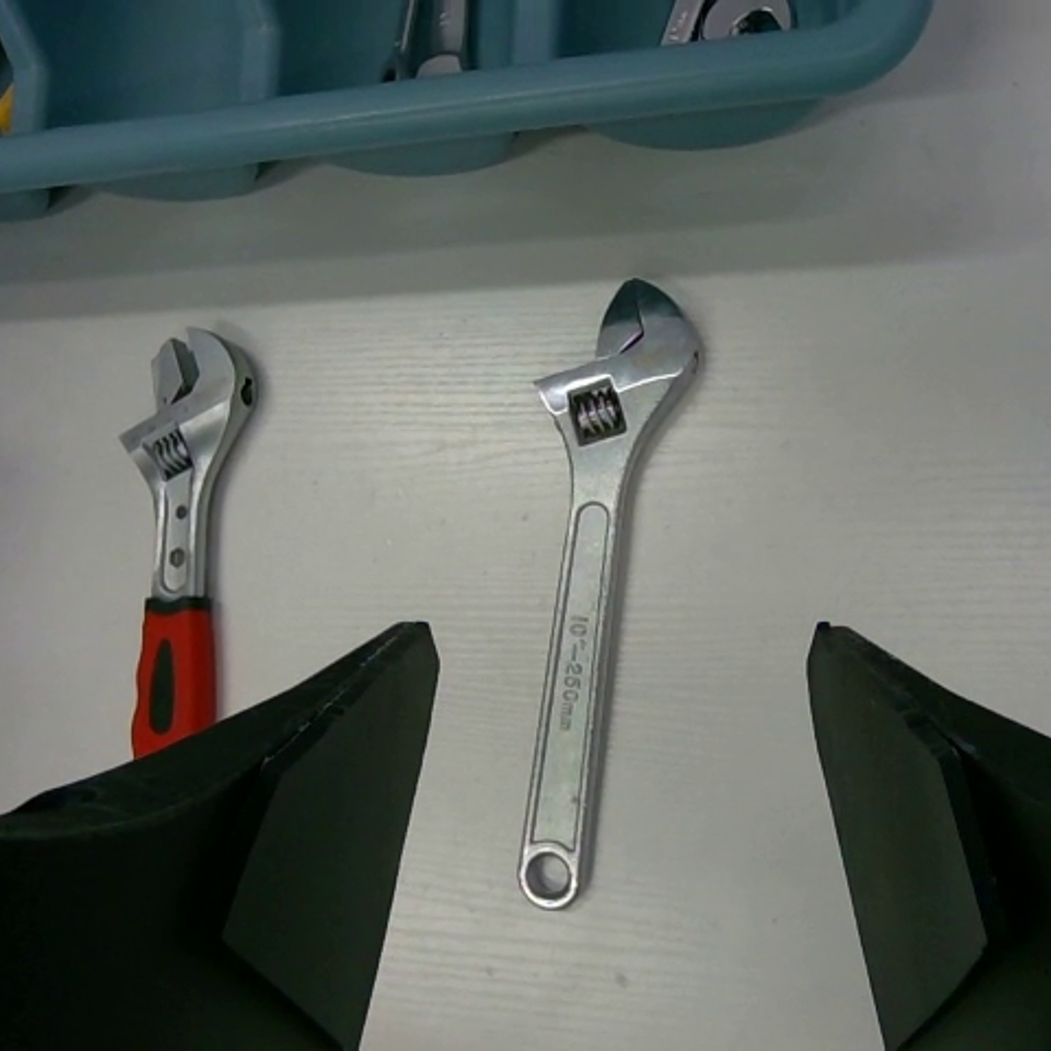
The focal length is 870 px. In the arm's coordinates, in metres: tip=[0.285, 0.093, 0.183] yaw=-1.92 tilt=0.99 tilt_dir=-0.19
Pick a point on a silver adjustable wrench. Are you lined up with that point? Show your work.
Silver adjustable wrench: pixel (587, 592)
Where the gripper would land if lowered vertically: (744, 633)
Gap right in the image ≈ -0.059 m
Gap up in the image ≈ 0.016 m
Image right, in the arm's axes = (cos(yaw), sin(yaw)) = (cos(-1.92), sin(-1.92)) = (-0.342, -0.940)
Image up, in the arm's axes = (-sin(yaw), cos(yaw)) = (0.940, -0.342)
Move = gap right × image right + gap up × image up = -0.059 × (-0.342, -0.940) + 0.016 × (0.940, -0.342) = (0.035, 0.050) m
Goal = tip + move = (0.285, 0.093) + (0.035, 0.050) = (0.320, 0.143) m
Length of the move = √(0.035² + 0.050²) = 0.061 m
Lined up (within 0.02 m)? 0.061 ≥ 0.02, so no
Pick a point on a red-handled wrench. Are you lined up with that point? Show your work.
Red-handled wrench: pixel (176, 570)
Where the gripper would land if lowered vertically: (744, 633)
Gap right in the image ≈ -0.250 m
Gap up in the image ≈ 0.028 m
Image right, in the arm's axes = (cos(yaw), sin(yaw)) = (cos(-1.92), sin(-1.92)) = (-0.342, -0.940)
Image up, in the arm's axes = (-sin(yaw), cos(yaw)) = (0.940, -0.342)
Move = gap right × image right + gap up × image up = -0.250 × (-0.342, -0.940) + 0.028 × (0.940, -0.342) = (0.112, 0.225) m
Goal = tip + move = (0.285, 0.093) + (0.112, 0.225) = (0.397, 0.318) m
Length of the move = √(0.112² + 0.225²) = 0.251 m
Lined up (within 0.02 m)? 0.251 ≥ 0.02, so no
